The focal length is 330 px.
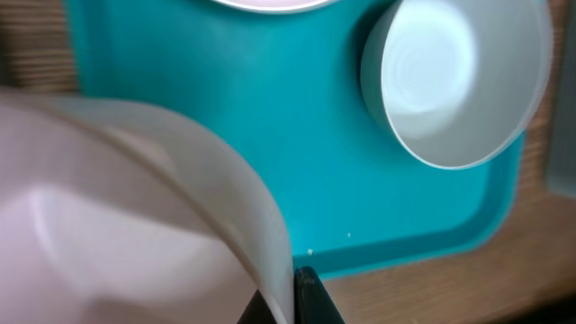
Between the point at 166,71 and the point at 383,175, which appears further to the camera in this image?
the point at 383,175

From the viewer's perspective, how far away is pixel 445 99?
23.1cm

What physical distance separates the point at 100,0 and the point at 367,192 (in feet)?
0.661

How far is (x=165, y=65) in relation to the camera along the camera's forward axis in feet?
0.609

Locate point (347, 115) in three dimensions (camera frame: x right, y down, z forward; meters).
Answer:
(0.040, -0.032, 0.221)

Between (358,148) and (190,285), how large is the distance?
0.464 ft

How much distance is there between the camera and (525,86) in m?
0.206

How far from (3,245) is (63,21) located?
0.116m

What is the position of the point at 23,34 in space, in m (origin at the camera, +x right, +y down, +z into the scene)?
(-0.133, -0.064, 0.166)

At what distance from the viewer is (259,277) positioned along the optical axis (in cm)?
6.8

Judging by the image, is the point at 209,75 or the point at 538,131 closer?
the point at 209,75

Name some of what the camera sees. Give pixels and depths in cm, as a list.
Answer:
- small pale bowl (121,233): 13.7 cm

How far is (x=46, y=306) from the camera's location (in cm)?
12.1

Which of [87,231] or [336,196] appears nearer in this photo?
[87,231]

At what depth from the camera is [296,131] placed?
0.704 feet

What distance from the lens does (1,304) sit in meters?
0.112

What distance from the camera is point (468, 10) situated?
207mm

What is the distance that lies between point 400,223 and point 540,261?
17.3cm
